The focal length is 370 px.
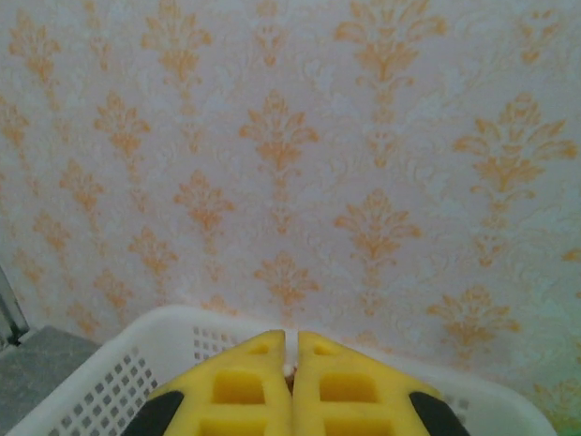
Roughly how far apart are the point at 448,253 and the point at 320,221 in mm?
90

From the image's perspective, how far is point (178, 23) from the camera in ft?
0.798

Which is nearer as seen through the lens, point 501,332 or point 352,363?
point 352,363

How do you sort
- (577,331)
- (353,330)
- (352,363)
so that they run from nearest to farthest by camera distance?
(352,363), (577,331), (353,330)

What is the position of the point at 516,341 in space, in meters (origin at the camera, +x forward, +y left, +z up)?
(0.252, -0.158, -0.086)

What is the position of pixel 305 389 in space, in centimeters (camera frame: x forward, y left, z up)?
(6.5, -0.3, -3.0)

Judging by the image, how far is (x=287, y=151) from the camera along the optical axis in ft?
0.837

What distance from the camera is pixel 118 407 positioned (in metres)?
0.316

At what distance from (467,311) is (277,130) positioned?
0.183 m

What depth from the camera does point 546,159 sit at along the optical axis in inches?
7.72

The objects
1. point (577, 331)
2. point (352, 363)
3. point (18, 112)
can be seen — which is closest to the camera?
point (352, 363)

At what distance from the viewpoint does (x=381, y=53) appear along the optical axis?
204mm

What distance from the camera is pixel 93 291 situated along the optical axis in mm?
430

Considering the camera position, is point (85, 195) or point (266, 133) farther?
point (85, 195)

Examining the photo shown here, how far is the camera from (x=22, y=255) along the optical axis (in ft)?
1.498

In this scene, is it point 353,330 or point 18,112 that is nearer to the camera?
point 353,330

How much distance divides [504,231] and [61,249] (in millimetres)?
440

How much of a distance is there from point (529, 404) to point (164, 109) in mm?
340

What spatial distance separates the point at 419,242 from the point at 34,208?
0.401 m

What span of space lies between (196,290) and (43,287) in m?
0.253

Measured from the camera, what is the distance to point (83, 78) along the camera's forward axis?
0.969 feet

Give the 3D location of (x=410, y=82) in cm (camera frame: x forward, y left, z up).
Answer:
(20.5, -6.8, 7.7)

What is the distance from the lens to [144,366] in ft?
1.121
